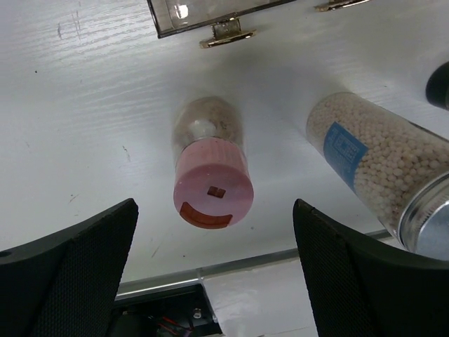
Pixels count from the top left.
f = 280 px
The lateral shift required before the jaws line up with the blue label is 3.5 in to the right.
Measured at the fingertips, my distance to the pink-capped bottle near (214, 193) is 0.3 in.
